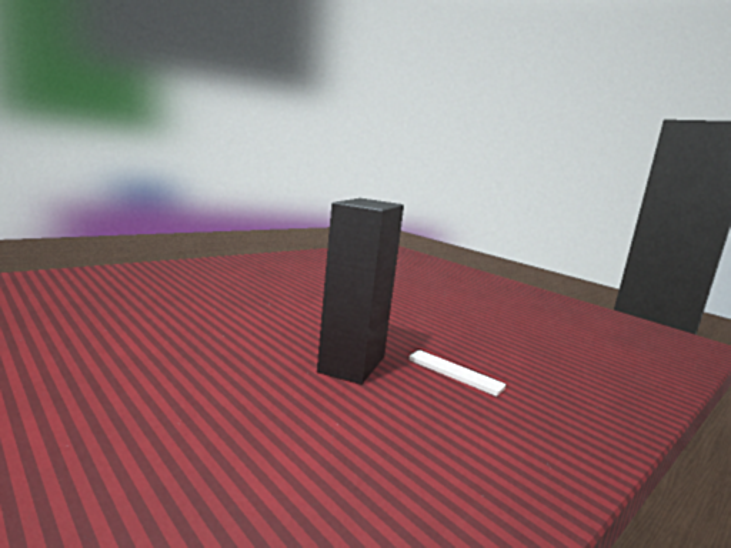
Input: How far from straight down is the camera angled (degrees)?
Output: About 75°
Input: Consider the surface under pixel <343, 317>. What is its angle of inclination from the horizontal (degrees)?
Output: About 90°
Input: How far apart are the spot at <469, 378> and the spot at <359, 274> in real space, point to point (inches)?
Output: About 5.1 in
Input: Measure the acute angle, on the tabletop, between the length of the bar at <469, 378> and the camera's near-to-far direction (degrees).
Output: About 54°
